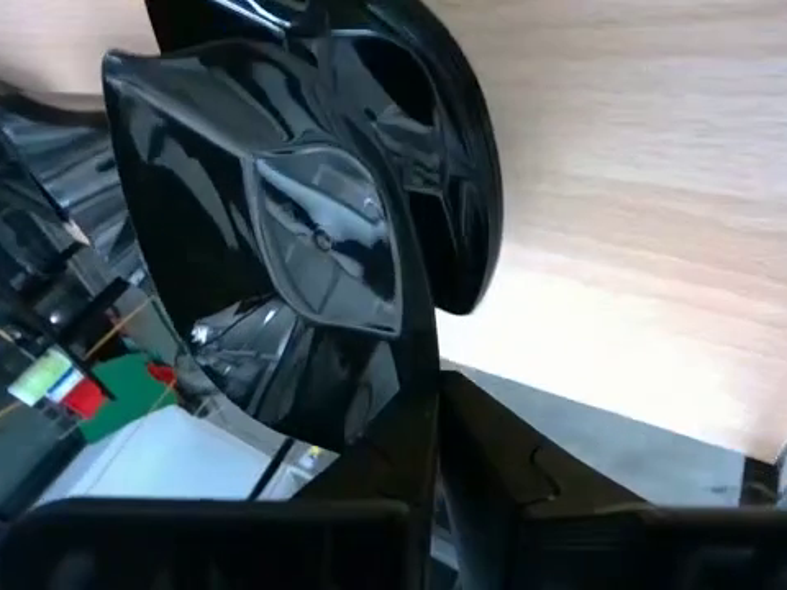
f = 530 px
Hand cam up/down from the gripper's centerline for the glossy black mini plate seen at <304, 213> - up
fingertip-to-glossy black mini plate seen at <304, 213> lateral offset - left by 3 cm
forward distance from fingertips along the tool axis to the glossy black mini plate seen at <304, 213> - 2 cm
